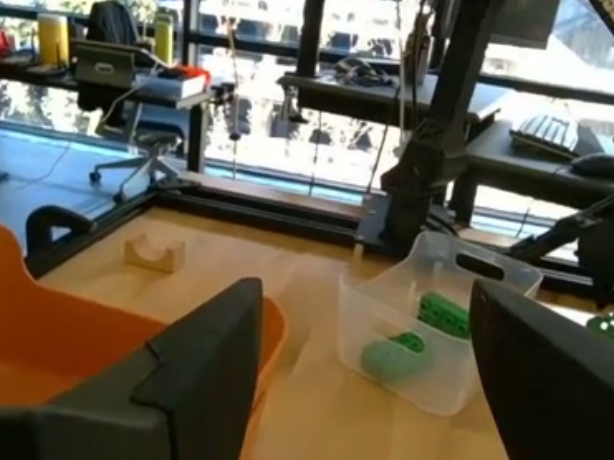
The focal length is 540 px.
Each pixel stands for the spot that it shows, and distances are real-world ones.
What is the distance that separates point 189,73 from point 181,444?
2.26m

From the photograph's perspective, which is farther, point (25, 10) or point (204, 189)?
point (25, 10)

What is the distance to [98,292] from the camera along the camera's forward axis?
560 millimetres

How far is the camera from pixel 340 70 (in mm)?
1329

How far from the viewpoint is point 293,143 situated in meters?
3.33

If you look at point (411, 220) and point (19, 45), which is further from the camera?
point (19, 45)

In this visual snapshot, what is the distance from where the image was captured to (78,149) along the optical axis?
365.3 cm

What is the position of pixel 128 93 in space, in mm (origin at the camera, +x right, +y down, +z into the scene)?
(-692, -530, 2067)

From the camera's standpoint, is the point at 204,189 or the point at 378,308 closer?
the point at 378,308

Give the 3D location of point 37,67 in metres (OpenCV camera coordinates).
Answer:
(-1.087, -0.657, 2.143)

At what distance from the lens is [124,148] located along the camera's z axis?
357.1 cm

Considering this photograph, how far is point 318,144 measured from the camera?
10.760 ft

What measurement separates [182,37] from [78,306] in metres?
3.25

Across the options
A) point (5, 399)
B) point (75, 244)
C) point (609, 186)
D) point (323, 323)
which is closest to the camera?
point (5, 399)

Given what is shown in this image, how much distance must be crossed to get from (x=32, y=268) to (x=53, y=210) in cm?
10.2

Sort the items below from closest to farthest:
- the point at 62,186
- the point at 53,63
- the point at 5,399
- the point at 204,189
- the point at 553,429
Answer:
the point at 553,429 → the point at 5,399 → the point at 204,189 → the point at 53,63 → the point at 62,186

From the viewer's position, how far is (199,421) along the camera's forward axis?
0.232 ft

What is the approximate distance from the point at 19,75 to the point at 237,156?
148.7cm

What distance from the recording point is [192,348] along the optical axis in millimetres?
76

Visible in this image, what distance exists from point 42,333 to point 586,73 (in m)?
3.41

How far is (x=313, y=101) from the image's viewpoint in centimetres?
120.2

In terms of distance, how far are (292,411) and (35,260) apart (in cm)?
33.1

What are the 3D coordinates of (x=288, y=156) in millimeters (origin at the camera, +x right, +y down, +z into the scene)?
(-113, -462, 3351)
